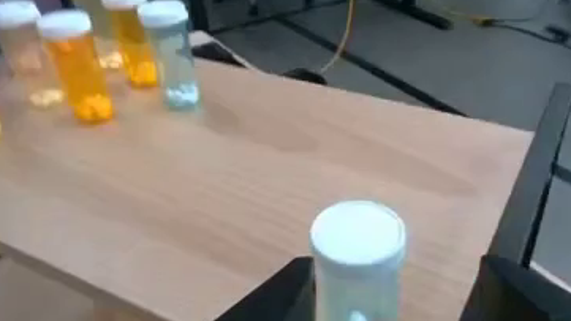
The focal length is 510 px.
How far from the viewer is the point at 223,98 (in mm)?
342

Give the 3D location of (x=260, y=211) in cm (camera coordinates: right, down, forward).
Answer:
(-1.1, 2.4, 24.7)

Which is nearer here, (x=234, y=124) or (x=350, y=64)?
(x=234, y=124)

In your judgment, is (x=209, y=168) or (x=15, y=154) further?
(x=15, y=154)

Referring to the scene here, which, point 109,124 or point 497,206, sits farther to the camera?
point 109,124

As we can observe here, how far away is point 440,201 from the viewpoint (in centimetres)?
23.9

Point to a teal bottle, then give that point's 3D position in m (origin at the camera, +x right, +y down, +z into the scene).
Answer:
(358, 291), at (0.020, 0.036, 0.138)

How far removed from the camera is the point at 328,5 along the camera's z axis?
3396 mm

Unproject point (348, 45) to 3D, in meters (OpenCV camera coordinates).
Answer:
(0.361, -0.641, 2.874)

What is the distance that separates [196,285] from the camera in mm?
212

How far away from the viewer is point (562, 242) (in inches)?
59.46

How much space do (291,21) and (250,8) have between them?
310 mm

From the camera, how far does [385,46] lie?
283.1 centimetres

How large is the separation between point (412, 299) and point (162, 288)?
0.329 ft

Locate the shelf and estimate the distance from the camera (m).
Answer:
[253,204], 0.251 m

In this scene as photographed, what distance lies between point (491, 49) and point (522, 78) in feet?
1.163

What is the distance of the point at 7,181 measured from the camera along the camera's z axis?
286mm

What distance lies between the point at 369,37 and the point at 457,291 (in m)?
2.886

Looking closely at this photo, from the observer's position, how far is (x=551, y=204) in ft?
5.448
